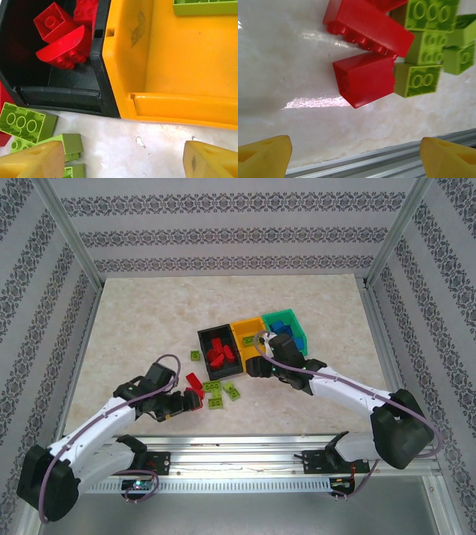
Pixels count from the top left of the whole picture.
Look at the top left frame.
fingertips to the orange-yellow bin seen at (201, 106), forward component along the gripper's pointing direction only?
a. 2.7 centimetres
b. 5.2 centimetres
b
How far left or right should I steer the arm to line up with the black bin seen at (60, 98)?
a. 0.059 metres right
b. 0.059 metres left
b
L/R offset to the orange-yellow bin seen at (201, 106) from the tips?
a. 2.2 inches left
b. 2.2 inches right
b
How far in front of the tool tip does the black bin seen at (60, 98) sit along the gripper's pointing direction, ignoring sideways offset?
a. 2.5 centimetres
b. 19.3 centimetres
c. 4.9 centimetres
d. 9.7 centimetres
d
